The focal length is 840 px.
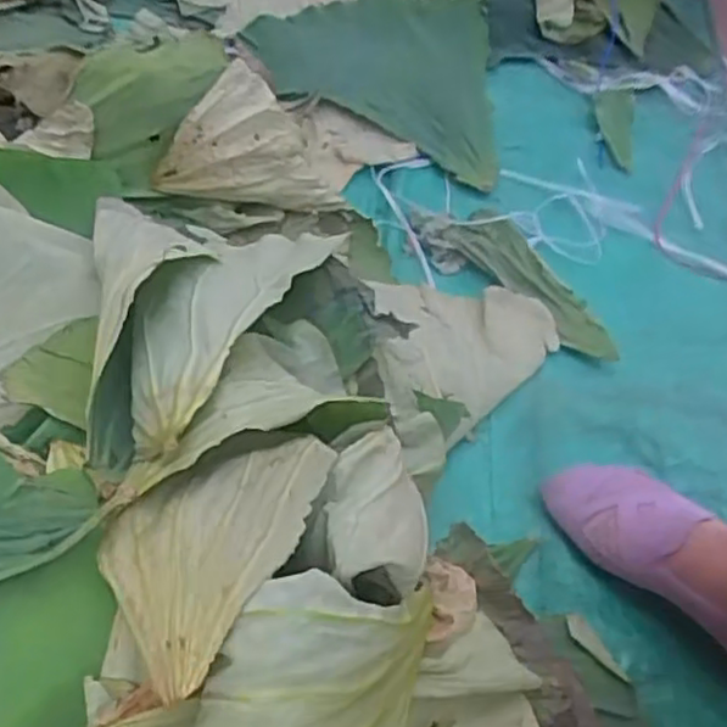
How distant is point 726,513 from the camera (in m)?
0.791

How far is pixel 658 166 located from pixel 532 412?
42.3 cm

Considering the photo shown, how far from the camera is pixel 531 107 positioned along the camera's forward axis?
1.121 metres

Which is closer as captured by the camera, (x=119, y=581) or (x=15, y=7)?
(x=119, y=581)

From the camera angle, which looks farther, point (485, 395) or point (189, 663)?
point (485, 395)

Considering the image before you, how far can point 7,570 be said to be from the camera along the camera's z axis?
495 millimetres

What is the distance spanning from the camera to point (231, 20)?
1.220m

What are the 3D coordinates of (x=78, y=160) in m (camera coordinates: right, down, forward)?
(-0.293, -0.207, 0.844)

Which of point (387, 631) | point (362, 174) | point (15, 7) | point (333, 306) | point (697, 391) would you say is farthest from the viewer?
point (15, 7)

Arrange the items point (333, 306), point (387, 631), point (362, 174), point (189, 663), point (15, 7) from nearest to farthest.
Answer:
point (189, 663) → point (387, 631) → point (333, 306) → point (362, 174) → point (15, 7)

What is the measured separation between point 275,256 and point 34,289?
0.227 metres

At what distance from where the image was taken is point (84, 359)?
0.690m

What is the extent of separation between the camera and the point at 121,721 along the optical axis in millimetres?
435

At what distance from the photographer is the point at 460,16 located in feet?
3.899

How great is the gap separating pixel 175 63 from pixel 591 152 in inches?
19.95

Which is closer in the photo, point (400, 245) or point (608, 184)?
point (400, 245)

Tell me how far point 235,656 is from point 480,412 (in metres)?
0.415

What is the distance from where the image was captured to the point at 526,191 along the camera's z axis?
3.339 feet

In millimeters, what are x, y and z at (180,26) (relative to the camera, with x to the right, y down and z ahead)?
(-267, -483, 1224)

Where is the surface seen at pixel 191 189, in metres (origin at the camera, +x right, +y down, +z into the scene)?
(-0.186, -0.185, 0.897)

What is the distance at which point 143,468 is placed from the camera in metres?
0.555

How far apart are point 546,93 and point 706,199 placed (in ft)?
0.775

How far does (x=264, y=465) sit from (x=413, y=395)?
23.2 cm
